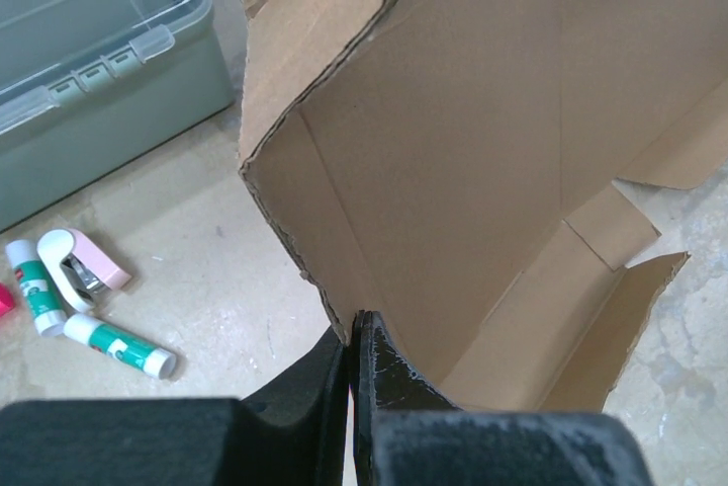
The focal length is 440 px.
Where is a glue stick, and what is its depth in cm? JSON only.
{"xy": [89, 331], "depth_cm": 31.4}
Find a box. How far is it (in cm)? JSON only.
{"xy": [450, 118], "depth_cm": 19.2}
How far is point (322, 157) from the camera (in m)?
0.142
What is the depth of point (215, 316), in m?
0.336
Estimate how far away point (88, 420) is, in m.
0.034
